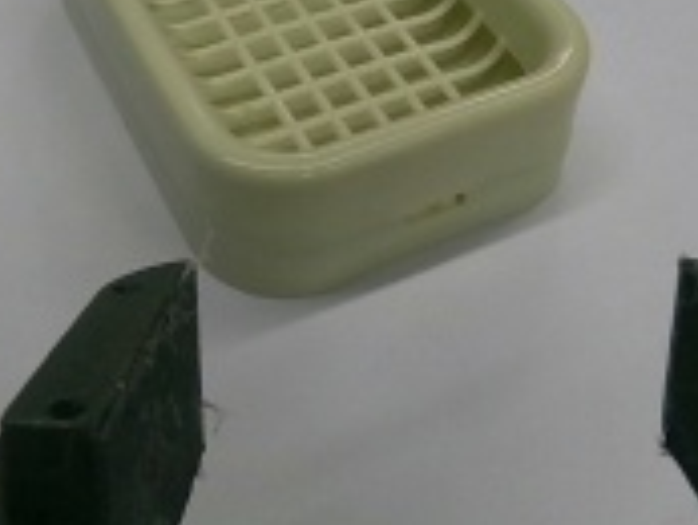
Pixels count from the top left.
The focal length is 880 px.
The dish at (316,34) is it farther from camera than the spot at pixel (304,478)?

Yes

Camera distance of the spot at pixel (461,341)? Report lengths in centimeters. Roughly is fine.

17 cm

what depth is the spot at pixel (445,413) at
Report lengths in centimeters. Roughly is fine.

16 cm

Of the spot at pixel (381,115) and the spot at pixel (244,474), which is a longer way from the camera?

The spot at pixel (381,115)

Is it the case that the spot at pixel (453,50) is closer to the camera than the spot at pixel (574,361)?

No

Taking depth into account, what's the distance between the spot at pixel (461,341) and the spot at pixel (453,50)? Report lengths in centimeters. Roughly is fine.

7 cm

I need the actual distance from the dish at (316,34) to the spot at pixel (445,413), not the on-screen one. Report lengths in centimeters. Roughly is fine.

9 cm

